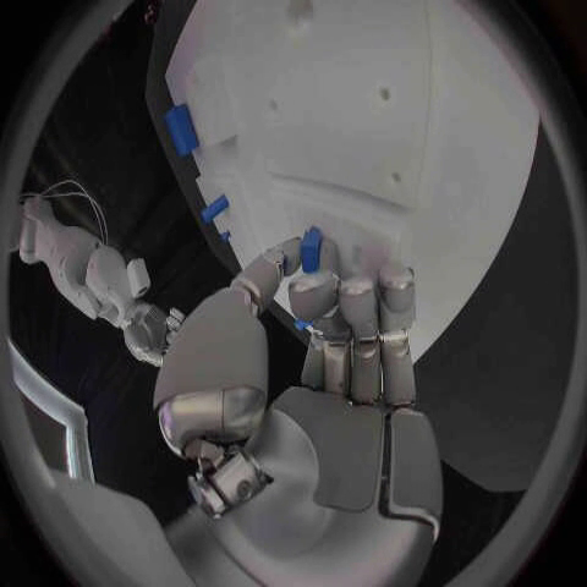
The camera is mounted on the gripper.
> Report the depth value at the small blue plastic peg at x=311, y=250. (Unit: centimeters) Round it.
11 centimeters
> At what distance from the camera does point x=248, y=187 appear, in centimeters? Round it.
16 centimeters
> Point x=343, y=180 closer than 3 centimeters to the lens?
no
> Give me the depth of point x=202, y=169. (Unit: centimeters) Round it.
23 centimeters
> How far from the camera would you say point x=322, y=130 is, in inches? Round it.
3 inches
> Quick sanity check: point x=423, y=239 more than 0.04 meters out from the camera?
yes
